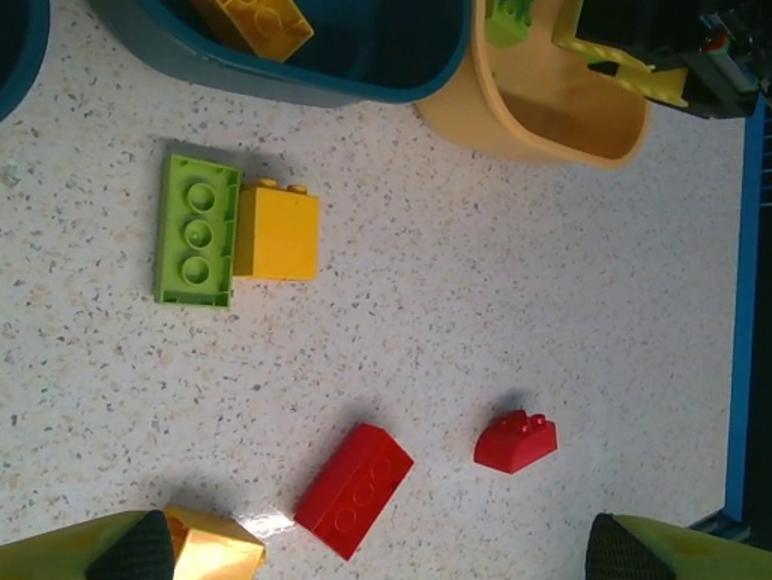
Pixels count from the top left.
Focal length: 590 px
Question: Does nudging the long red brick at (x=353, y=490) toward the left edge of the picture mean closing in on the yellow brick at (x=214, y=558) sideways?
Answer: yes

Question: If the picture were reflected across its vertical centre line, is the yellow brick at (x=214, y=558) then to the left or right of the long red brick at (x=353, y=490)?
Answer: right

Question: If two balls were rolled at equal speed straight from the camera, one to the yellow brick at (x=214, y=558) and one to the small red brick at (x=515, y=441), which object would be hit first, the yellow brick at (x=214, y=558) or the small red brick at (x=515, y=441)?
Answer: the yellow brick

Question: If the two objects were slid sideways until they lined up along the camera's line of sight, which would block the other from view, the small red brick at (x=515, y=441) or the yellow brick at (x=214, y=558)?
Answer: the yellow brick

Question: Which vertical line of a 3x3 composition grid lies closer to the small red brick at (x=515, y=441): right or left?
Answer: right

